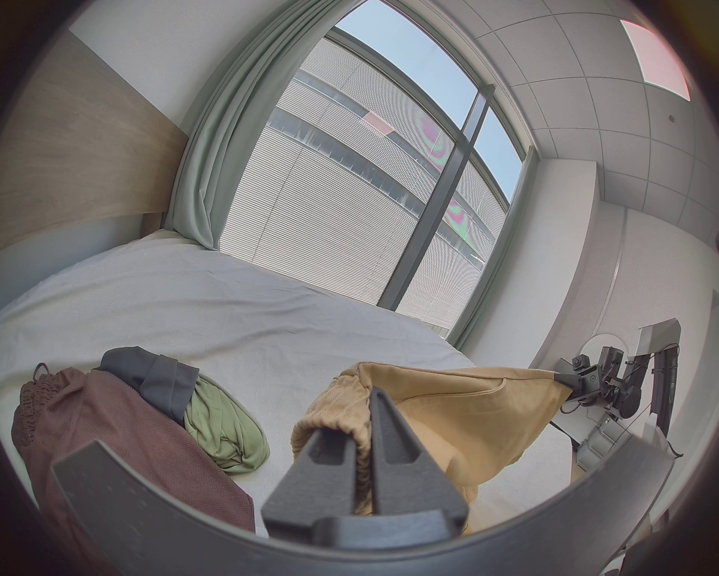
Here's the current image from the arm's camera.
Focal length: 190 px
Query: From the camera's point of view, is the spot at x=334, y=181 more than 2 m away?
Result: no
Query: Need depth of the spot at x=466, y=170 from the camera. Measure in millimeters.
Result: 1464 mm, roughly.
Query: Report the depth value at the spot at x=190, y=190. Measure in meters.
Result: 0.641 m.
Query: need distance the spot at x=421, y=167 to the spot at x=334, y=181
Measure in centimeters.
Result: They're about 75.5 cm apart.
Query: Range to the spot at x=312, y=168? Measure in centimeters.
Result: I'd estimate 102.5 cm.
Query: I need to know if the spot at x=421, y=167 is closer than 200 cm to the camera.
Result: yes
